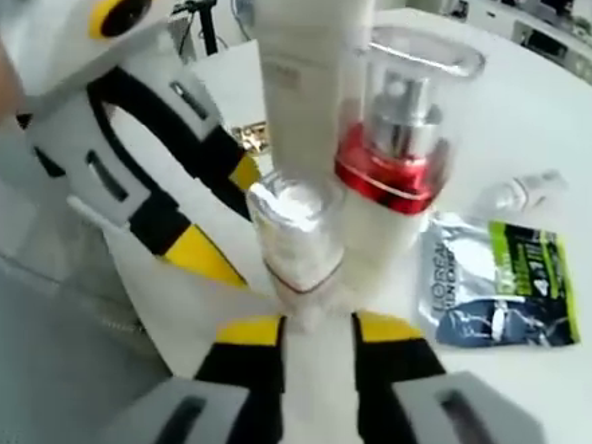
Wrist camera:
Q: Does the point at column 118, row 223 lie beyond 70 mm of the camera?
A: Yes.
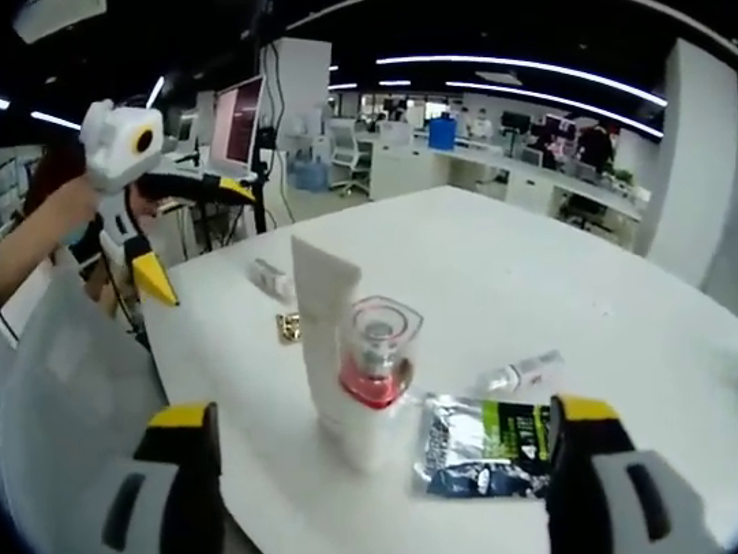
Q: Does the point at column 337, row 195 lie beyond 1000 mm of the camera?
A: Yes.
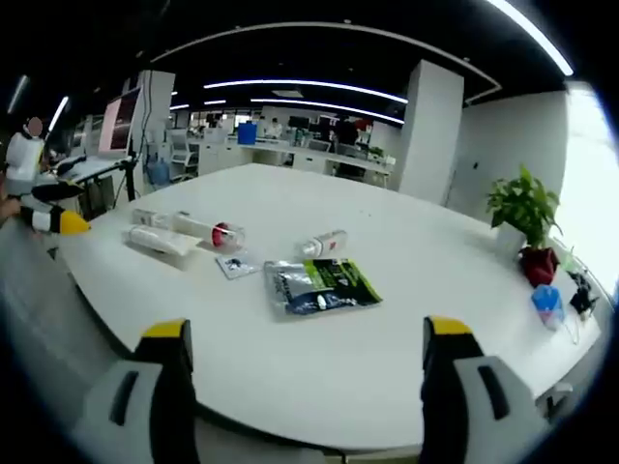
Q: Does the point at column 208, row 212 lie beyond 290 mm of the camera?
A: Yes.
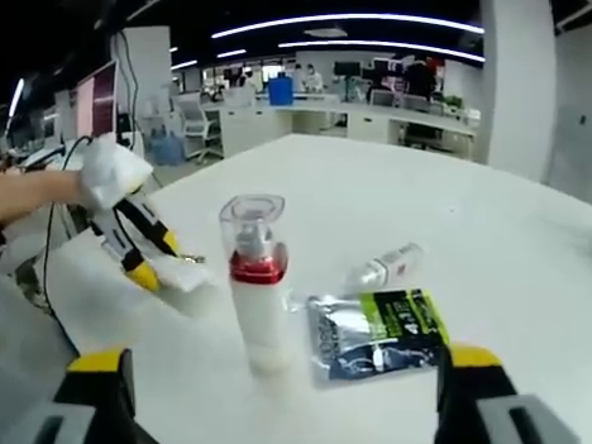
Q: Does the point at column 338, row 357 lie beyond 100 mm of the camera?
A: Yes.
